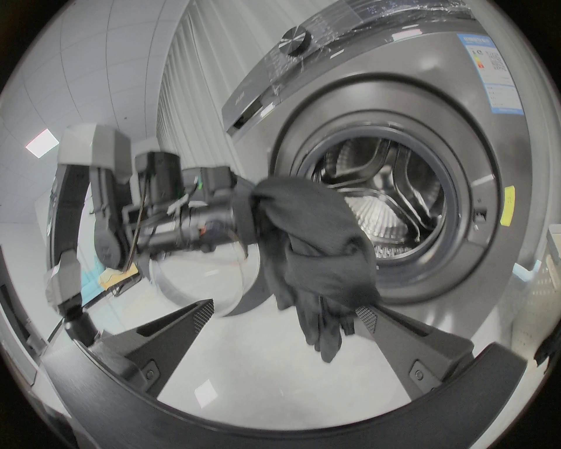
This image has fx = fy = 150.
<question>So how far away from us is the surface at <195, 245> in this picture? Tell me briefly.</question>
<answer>The surface at <195, 245> lies at roughly 14.6 cm from the camera.</answer>
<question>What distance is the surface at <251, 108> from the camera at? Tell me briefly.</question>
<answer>The camera is separated from the surface at <251, 108> by 28.3 cm.</answer>
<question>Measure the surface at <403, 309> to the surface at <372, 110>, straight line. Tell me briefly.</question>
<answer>Measured point to point, the surface at <403, 309> and the surface at <372, 110> are 40.1 cm apart.</answer>
